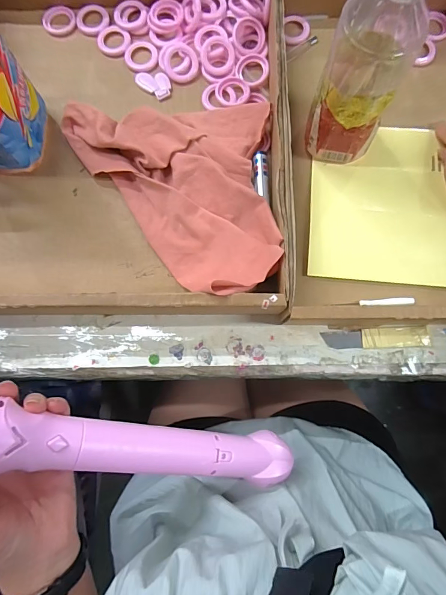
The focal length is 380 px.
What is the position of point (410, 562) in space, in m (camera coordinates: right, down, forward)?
(0.114, 0.162, 0.226)

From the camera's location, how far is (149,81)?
424mm

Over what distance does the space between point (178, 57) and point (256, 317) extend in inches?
11.93

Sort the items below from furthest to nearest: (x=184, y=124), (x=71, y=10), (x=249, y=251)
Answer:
1. (x=71, y=10)
2. (x=184, y=124)
3. (x=249, y=251)

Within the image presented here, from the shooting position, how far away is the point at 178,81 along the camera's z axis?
0.425m

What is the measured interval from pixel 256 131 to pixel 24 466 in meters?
0.360

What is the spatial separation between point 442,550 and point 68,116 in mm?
495

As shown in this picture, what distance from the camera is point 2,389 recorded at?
262mm

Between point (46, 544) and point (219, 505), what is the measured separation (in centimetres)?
13.8

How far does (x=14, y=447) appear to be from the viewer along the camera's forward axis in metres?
0.238

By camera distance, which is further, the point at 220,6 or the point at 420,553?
the point at 220,6

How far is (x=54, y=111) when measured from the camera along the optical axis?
42.4cm

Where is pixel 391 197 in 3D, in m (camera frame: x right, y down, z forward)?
(0.177, -0.105, 0.396)

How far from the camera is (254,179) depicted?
39.3 cm

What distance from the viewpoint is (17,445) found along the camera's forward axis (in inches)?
9.43

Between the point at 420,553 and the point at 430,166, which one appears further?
the point at 430,166

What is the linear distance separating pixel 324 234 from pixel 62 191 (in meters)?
0.279

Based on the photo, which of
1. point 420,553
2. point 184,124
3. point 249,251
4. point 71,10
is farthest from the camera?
point 71,10

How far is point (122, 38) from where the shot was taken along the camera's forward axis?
17.18 inches

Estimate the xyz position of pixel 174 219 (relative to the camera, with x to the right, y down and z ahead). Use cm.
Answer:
(-4.9, -7.9, 38.3)

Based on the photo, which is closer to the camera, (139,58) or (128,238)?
(128,238)

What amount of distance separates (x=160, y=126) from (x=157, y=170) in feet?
0.142

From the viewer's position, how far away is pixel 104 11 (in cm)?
43.9
